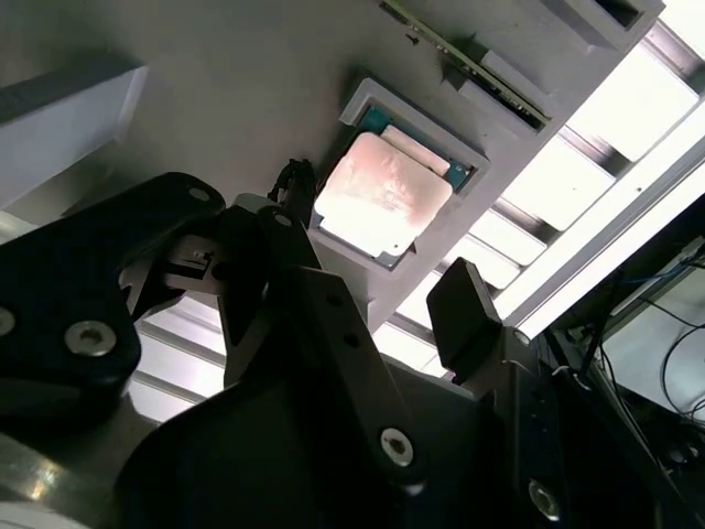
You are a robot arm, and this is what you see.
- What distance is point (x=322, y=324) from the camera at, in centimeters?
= 8.2
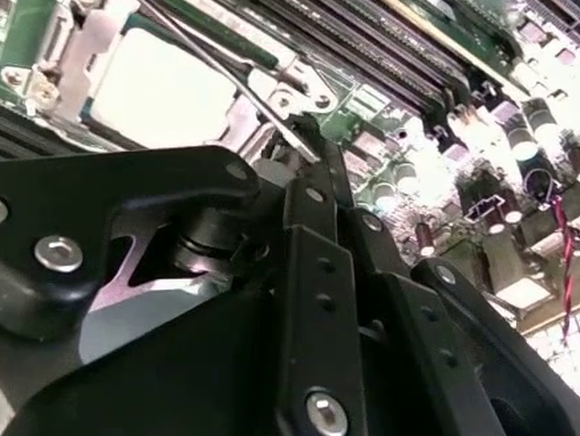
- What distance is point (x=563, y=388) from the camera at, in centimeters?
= 9.8
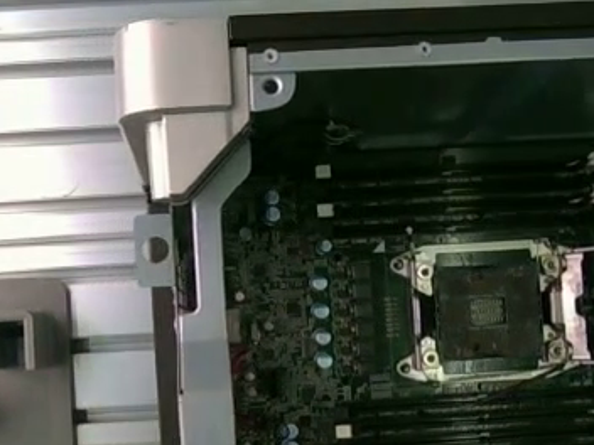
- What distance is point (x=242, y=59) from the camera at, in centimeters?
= 22.1
